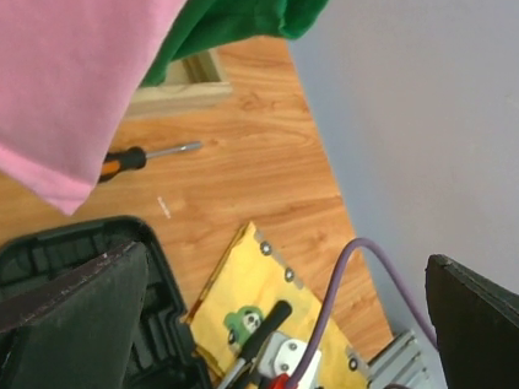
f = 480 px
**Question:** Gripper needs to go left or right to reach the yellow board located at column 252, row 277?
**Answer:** left

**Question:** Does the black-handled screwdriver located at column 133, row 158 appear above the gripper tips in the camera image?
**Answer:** yes

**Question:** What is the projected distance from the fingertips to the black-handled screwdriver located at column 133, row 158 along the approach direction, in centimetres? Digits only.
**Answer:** 26.5

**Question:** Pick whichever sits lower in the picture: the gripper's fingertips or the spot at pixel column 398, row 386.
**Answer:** the spot at pixel column 398, row 386

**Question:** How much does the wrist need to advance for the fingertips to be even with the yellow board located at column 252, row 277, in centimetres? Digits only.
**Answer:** 22.2

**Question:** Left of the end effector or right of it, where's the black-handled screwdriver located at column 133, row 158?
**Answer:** left

